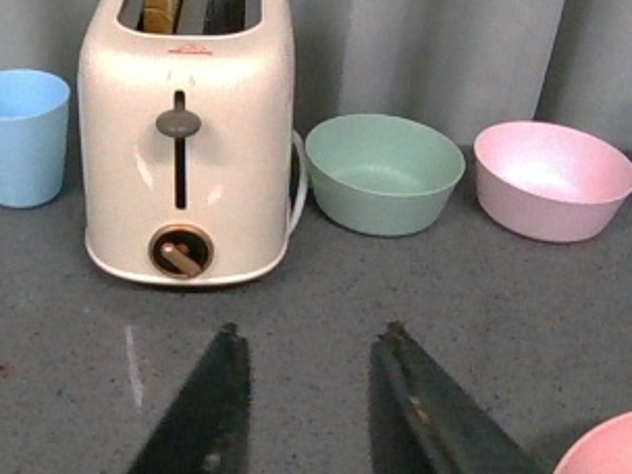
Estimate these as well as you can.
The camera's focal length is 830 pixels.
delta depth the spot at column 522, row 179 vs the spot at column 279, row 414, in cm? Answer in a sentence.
The spot at column 522, row 179 is farther from the camera than the spot at column 279, row 414 by 22.7 cm.

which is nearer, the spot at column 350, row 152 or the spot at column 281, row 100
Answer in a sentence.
Of the spot at column 350, row 152 and the spot at column 281, row 100, the shallower in depth is the spot at column 281, row 100.

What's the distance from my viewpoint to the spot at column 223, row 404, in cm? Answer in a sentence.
The estimated depth of the spot at column 223, row 404 from the camera is 8.3 cm.

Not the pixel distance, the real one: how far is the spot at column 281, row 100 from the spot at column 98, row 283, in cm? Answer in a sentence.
The Euclidean distance from the spot at column 281, row 100 to the spot at column 98, row 283 measures 18.0 cm.

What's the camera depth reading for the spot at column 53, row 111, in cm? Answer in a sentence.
Relative to the camera, the spot at column 53, row 111 sits at a depth of 56.0 cm.

